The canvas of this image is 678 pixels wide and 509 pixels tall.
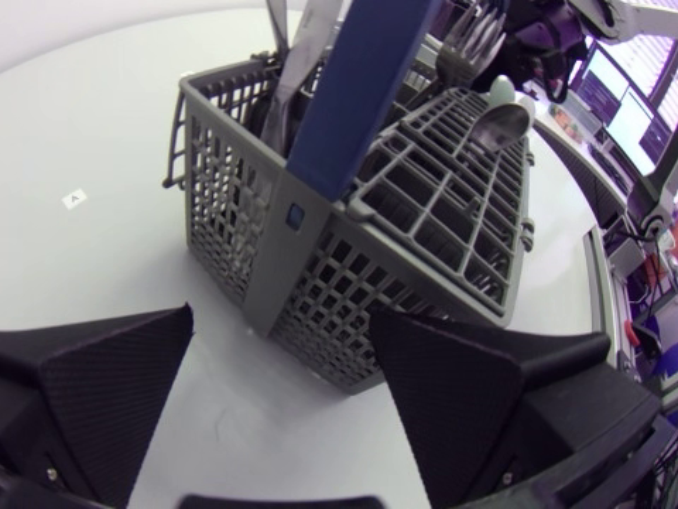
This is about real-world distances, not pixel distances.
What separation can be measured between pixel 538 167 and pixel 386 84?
664 mm

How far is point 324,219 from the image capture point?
0.305 ft

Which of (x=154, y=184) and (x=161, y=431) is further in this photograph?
(x=154, y=184)

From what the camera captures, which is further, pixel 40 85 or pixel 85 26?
pixel 85 26

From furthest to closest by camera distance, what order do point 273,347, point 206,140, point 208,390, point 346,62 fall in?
1. point 273,347
2. point 208,390
3. point 206,140
4. point 346,62

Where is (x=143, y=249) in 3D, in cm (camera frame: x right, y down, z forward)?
(-12.5, -0.2, 17.9)

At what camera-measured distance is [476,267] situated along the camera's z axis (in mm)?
99

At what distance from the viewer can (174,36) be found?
0.383 metres

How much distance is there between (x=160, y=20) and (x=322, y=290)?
0.633 metres

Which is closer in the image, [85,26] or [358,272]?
[358,272]

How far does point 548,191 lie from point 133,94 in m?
0.671

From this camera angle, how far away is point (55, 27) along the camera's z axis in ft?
0.836

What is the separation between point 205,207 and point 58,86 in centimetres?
32.1

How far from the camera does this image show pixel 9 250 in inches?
5.14

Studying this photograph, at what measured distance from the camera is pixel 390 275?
9.6 cm

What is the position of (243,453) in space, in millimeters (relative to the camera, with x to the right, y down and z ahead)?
(-44, 104, 138)

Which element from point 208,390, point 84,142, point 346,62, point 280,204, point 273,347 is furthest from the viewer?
point 84,142

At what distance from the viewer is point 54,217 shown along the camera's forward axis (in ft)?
0.524

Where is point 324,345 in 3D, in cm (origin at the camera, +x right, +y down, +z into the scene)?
(-0.6, 4.3, 14.7)

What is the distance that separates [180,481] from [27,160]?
281 mm

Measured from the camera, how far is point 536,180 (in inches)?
19.96

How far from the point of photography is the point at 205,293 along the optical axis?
181mm

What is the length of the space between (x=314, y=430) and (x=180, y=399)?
7.4 centimetres
